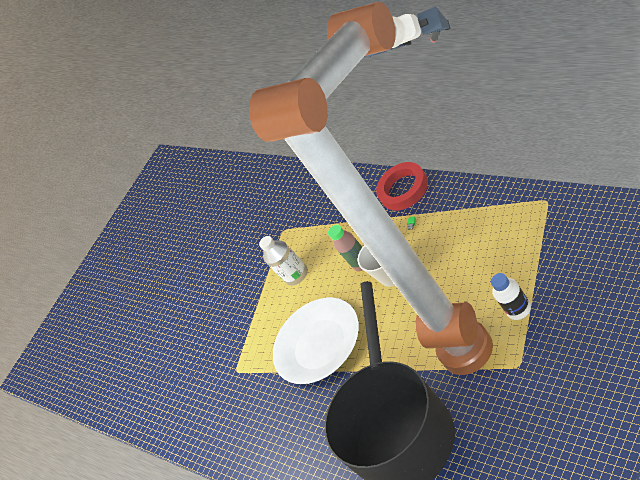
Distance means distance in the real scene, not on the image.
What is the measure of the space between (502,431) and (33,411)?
2210 mm

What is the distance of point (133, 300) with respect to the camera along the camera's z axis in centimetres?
240.9

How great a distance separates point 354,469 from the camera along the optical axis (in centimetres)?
166.8

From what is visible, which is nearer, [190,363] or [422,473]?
[422,473]

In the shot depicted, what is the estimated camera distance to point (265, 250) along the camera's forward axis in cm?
208.5

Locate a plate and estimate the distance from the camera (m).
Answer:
(315, 340), 2.019 m

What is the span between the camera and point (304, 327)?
2.053 meters

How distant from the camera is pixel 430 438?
1.652 metres

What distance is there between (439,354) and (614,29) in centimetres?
169.0

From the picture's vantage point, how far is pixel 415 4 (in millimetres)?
3688

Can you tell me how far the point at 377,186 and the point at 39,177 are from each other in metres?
2.602

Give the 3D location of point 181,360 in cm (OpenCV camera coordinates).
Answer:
(-30.6, 26.6, 219.6)

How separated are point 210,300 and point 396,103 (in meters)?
1.395

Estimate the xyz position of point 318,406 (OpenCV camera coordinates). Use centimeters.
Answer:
(-0.3, 32.2, 192.0)

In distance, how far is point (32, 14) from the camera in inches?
214.97

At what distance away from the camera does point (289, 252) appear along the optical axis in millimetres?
2103

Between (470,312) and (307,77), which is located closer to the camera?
(307,77)

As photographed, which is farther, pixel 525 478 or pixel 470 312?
pixel 470 312
